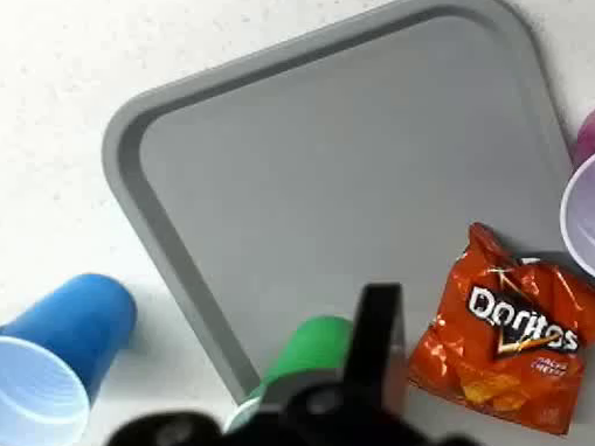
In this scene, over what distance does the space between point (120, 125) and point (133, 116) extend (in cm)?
1.1

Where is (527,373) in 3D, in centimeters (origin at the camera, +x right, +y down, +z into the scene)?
(15.9, 10.5, 57.6)

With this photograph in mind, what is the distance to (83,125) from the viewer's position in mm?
626

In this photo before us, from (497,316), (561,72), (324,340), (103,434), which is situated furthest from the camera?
(103,434)

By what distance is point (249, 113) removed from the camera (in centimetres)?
59.3

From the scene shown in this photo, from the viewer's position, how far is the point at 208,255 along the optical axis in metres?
0.649

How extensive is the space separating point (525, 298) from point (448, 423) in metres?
0.160

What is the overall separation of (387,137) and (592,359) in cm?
23.3

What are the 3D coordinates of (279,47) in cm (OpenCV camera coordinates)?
(-1.0, -11.2, 55.5)

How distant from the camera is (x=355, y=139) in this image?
584 millimetres

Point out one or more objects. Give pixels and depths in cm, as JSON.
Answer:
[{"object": "green cup", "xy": [316, 348], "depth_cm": 60.7}, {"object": "red chip bag", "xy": [518, 334], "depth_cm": 56.8}]

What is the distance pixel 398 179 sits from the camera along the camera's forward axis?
0.590 m

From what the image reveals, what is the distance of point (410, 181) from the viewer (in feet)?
1.930

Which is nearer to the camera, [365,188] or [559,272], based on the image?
[559,272]

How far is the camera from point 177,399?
2.355 feet

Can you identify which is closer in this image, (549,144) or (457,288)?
(549,144)

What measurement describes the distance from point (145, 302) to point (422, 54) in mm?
290

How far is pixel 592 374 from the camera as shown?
62.7 centimetres
